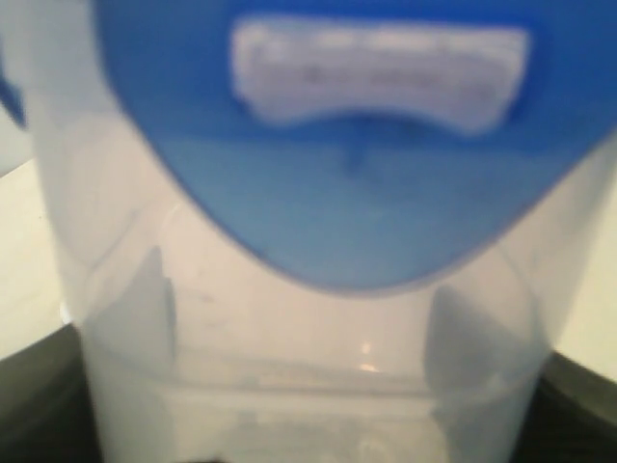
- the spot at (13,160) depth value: 0.520 m
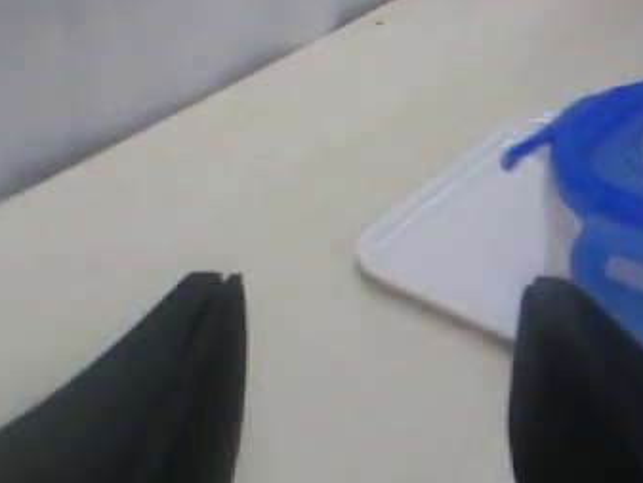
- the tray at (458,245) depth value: 0.503 m
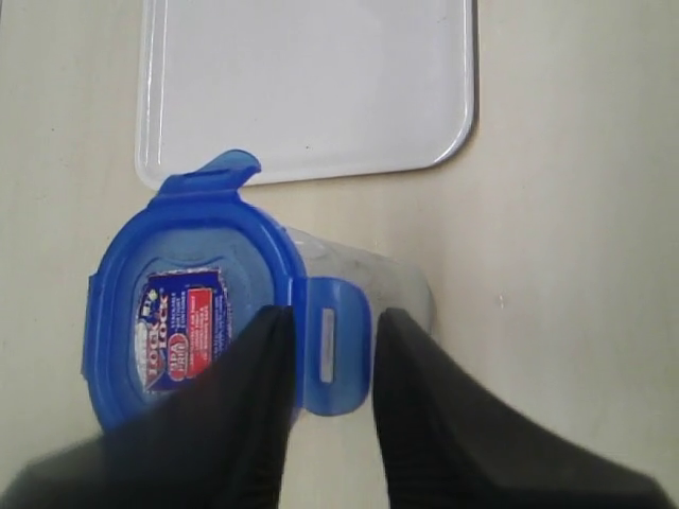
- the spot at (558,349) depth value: 0.274 m
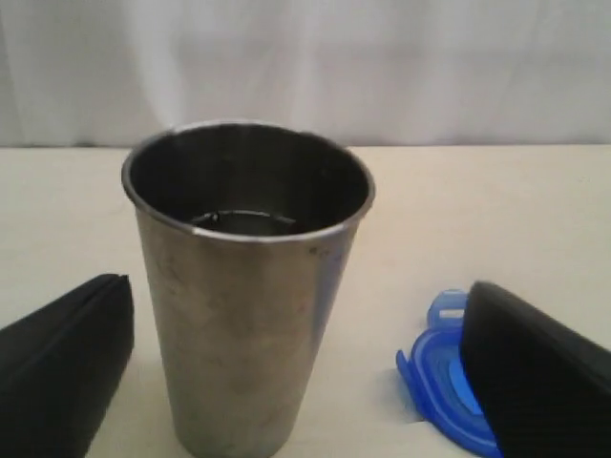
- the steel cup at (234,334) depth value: 0.161 m
